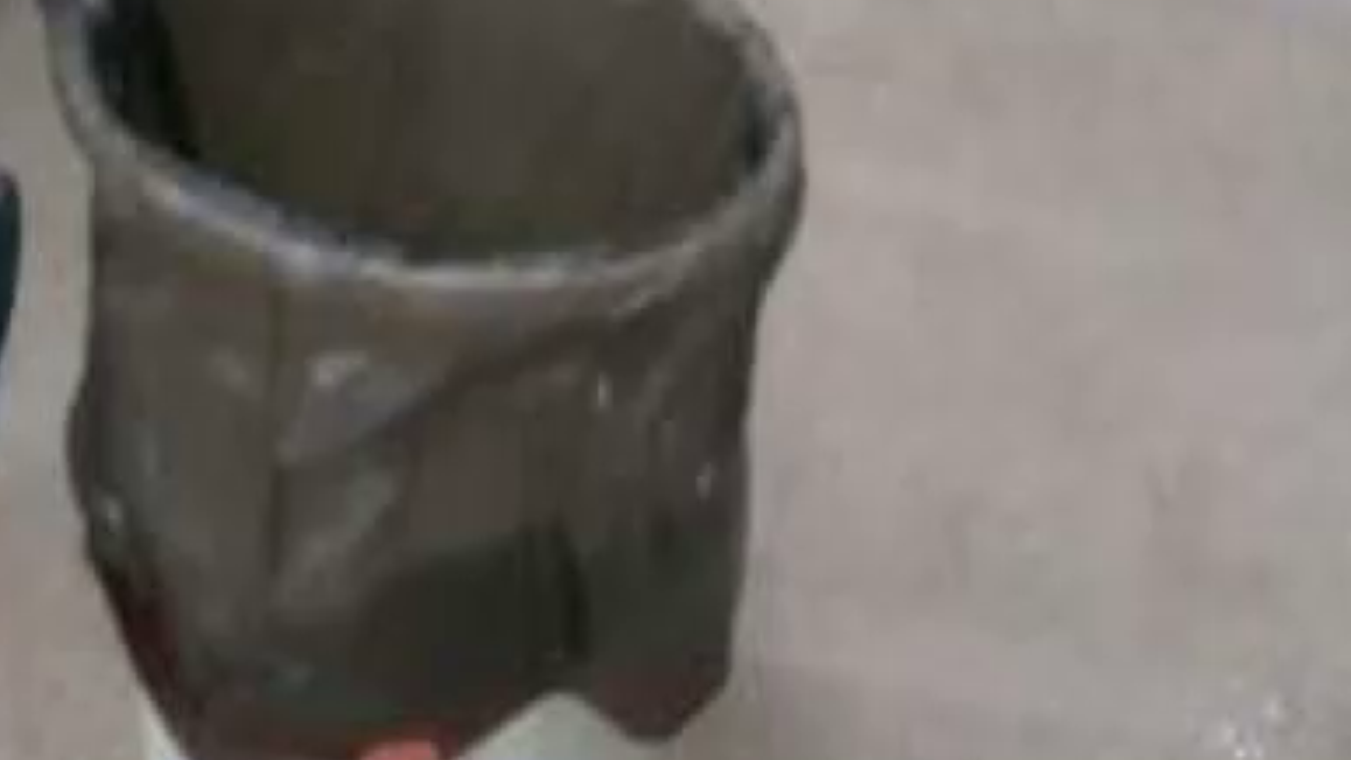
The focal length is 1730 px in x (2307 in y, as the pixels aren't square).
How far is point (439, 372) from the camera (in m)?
0.473
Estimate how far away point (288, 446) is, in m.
0.487
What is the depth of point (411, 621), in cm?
50.5
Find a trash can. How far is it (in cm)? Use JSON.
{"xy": [418, 432], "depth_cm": 48.2}
